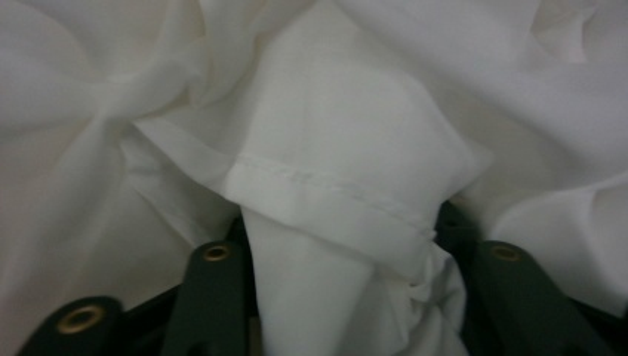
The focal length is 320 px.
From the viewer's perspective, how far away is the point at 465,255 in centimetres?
7.7

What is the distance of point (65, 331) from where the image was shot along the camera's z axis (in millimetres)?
52

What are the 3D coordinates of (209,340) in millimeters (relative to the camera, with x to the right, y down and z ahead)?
(-16, 26, 50)

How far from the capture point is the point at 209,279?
64 mm

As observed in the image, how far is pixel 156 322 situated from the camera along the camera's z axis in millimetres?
63

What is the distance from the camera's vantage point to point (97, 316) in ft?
0.181

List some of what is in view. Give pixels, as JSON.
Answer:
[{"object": "cloth", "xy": [333, 149]}]

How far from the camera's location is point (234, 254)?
71mm

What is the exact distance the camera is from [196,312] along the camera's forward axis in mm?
56

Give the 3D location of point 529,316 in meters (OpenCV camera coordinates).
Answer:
(0.037, 0.024, 0.054)

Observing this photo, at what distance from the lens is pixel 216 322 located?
54 millimetres
